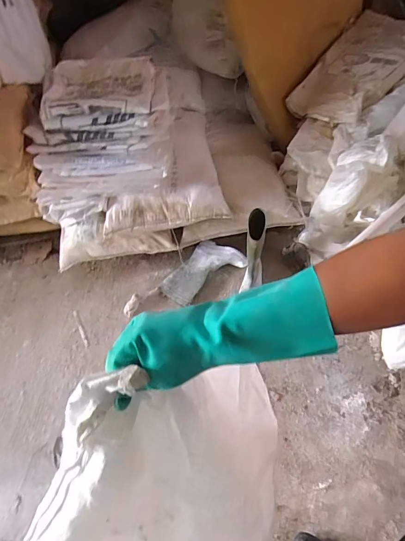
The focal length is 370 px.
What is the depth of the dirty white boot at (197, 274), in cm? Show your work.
Edge pixels: (163, 295), (234, 248)
Actual size ≈ 39.6 cm
Apparent size = √((234 − 163)² + (295 − 248)²) = 85 px
Distance = focal length × actual size ÷ apparent size = 370 × 39.6 ÷ 85 = 172.4 cm
